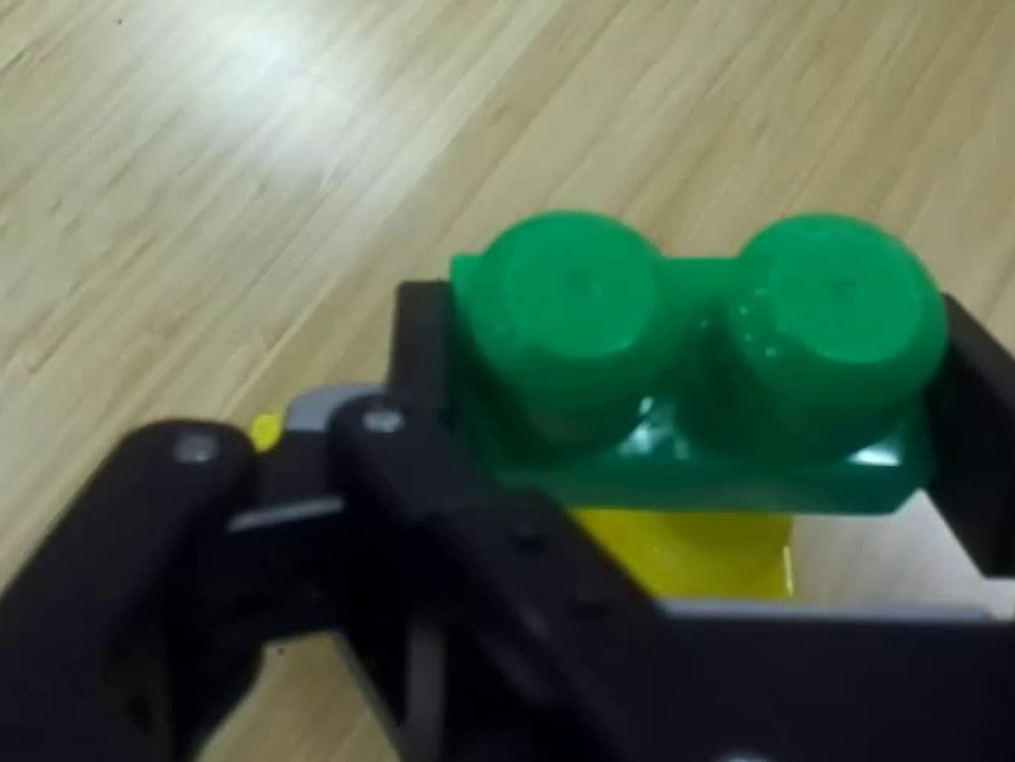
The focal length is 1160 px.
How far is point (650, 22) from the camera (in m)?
0.292
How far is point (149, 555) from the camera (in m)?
0.097
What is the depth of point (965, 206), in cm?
26.3
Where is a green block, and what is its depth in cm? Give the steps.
Position in the image: (696, 381)
Edge pixels: (459, 357), (939, 366)
Size in pixels = sqrt((939 - 459)**2 + (366 - 357)**2) = 480 px
True size ~ 5.6 cm
Depth = focal length * true size / size in pixels = 1160 * 5.6 / 480 = 13.5 cm
